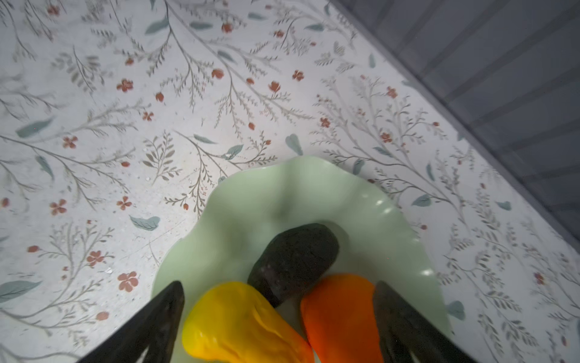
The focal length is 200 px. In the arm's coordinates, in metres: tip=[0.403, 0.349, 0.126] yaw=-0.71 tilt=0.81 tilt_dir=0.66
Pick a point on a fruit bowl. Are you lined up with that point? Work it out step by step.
Fruit bowl: at (282, 188)
Spot straight below the gripper: (257, 273)
Gap right in the picture ≈ 0.020 m
Gap up in the picture ≈ 0.066 m
Picture right, in the arm's axes = (cos(yaw), sin(yaw)) = (cos(-0.71), sin(-0.71)) = (0.758, -0.652)
Picture up, in the arm's axes = (-sin(yaw), cos(yaw)) = (0.652, 0.758)
Move = gap right × picture right + gap up × picture up = 0.020 × (0.758, -0.652) + 0.066 × (0.652, 0.758) = (0.058, 0.037) m
Target = tip + move = (0.403, 0.349) + (0.058, 0.037) = (0.461, 0.386) m
Distance to move = √(0.058² + 0.037²) = 0.069 m
Lined up (within 0.02 m)? 0.069 ≥ 0.02, so no
